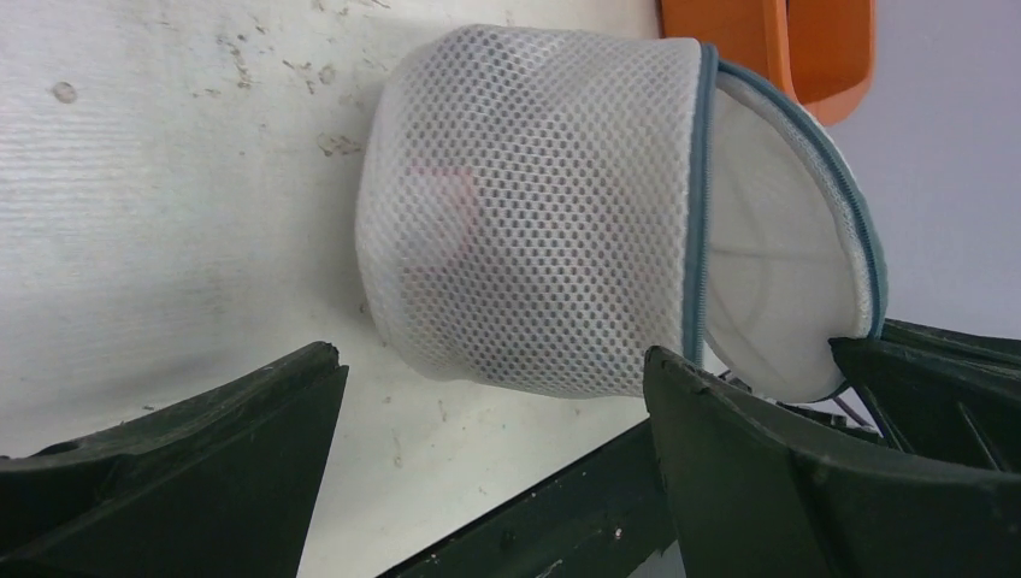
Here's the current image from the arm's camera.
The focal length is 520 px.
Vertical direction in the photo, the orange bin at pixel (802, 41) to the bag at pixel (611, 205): down.
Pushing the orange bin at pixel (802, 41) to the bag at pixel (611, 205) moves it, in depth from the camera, closer
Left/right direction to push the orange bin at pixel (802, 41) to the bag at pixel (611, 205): left.
